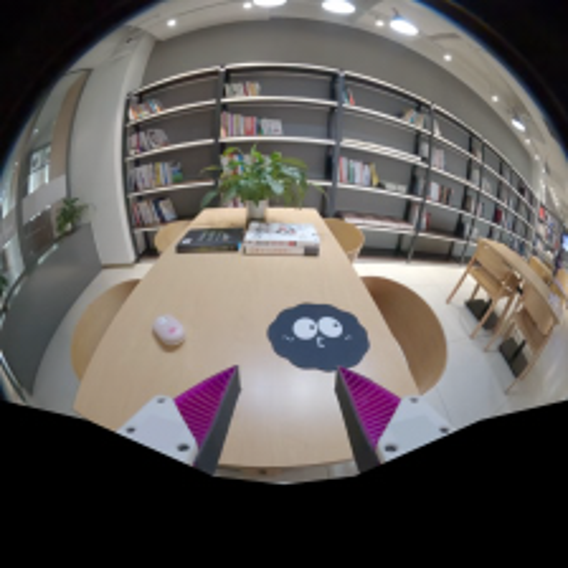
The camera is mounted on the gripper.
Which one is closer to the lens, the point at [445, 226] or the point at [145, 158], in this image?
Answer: point at [145, 158]
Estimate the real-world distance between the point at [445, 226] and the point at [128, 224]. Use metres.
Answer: 4.12
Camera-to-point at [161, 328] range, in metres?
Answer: 0.41
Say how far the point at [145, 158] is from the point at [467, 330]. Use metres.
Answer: 3.80
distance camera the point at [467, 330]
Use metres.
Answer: 1.48
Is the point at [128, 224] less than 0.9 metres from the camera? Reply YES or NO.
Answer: NO.
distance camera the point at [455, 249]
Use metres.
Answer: 2.67
